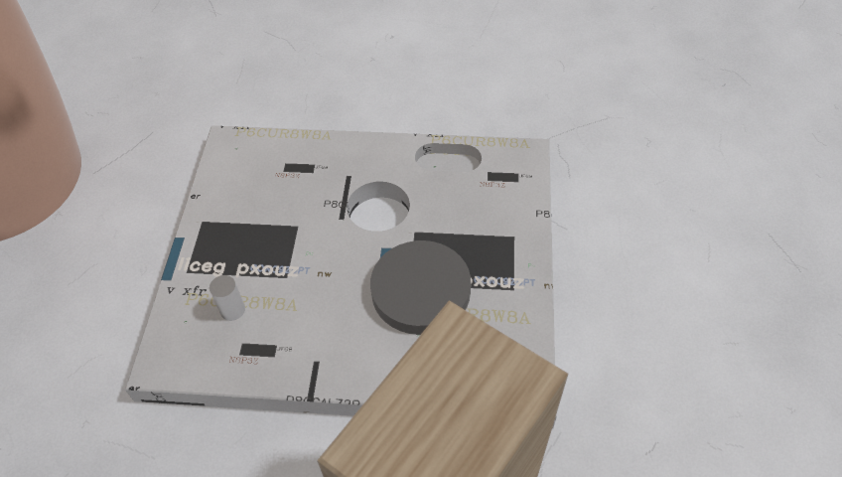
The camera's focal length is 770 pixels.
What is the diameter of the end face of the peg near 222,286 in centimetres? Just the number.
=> 0.9
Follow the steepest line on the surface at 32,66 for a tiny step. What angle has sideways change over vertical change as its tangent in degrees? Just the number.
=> 3
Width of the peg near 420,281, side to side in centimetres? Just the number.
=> 3.5
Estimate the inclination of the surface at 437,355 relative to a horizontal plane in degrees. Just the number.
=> 0
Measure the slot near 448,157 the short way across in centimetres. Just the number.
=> 1.5
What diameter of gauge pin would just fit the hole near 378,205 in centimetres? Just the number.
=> 2.4
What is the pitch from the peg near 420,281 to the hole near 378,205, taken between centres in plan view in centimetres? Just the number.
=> 4.2
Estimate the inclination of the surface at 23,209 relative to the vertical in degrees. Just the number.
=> 9
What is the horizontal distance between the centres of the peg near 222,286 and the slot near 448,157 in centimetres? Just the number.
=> 10.4
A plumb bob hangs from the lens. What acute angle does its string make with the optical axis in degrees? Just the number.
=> 36
